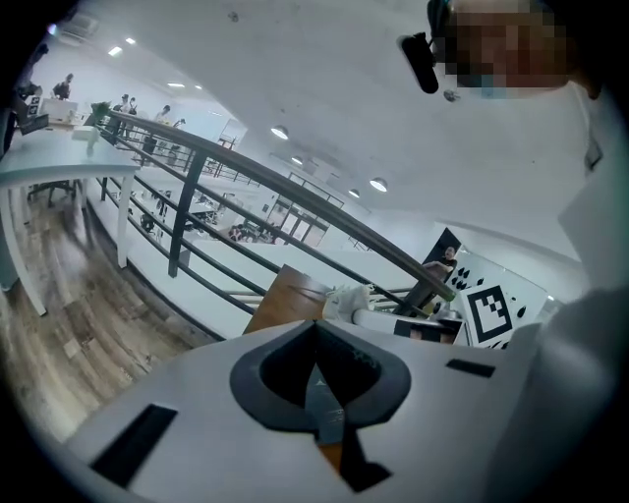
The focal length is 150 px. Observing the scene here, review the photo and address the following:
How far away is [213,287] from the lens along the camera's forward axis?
0.76 metres

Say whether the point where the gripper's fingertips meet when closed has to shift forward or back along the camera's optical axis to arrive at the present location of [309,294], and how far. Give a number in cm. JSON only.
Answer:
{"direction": "forward", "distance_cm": 35.0}

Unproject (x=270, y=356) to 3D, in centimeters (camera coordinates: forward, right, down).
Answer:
(6.2, -2.0, 5.2)

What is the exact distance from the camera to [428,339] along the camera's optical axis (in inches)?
4.61

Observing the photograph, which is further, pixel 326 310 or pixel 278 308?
pixel 278 308

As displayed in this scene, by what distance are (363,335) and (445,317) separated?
0.420 feet

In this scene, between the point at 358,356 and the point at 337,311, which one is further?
the point at 337,311

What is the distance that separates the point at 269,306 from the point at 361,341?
30.2 centimetres

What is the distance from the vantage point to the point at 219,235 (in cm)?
67.9

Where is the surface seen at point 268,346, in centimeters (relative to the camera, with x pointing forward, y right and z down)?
(6.8, -2.3, 5.2)

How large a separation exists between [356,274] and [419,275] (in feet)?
1.11

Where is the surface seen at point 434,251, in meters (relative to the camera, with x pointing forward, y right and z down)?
(3.127, 3.060, 0.085)

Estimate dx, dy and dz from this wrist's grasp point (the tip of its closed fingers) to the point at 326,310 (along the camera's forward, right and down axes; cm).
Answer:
(10.2, 1.3, 4.0)

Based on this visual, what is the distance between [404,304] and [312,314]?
66.3 cm

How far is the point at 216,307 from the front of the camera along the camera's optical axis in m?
0.80

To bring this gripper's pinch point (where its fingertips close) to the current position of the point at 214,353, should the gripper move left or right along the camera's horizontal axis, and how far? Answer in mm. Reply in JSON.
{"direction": "left", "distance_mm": 57}

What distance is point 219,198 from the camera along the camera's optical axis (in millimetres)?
628

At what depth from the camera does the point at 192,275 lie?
0.74 metres

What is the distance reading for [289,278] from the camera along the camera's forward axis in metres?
0.48

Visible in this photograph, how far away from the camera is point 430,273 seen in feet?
2.23

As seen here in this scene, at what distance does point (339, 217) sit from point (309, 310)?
391mm

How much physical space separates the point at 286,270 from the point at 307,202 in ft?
0.94

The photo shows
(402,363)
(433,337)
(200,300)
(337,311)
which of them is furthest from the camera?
(200,300)

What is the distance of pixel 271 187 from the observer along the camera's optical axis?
1.945 ft

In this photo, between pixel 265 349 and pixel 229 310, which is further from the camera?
pixel 229 310

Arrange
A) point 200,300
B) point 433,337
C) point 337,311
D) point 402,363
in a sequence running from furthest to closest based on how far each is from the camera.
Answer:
point 200,300 > point 337,311 > point 433,337 > point 402,363

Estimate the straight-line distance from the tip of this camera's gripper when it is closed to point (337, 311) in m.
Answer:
0.10
